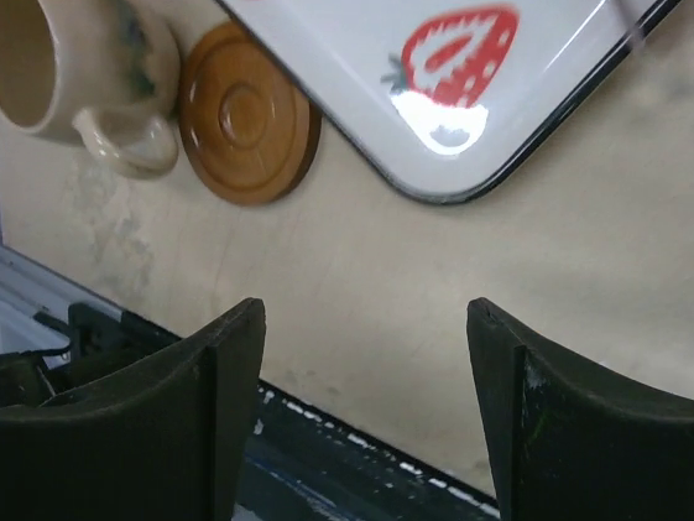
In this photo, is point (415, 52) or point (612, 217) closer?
point (612, 217)

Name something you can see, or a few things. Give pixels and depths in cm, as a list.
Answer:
- strawberry tray (374,16): 24.3 cm

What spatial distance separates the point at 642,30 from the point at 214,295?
301mm

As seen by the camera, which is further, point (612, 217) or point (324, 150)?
point (324, 150)

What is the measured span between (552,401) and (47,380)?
1.182ft

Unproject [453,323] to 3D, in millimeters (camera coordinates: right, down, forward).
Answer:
(57, 34, 259)

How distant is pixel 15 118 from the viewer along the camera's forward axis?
11.73 inches

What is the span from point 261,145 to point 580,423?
0.261m

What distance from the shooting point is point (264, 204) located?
316 mm

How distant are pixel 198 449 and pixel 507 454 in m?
0.066

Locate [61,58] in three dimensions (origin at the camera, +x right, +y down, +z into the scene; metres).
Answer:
(-0.148, -0.104, 0.254)

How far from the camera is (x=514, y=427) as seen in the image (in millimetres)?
102

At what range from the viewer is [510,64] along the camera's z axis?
0.212 m

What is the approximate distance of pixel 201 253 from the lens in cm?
36.0

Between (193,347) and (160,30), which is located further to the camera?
(160,30)

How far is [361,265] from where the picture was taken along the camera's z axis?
28.4 cm

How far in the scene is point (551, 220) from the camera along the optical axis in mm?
220

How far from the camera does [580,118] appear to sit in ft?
0.668
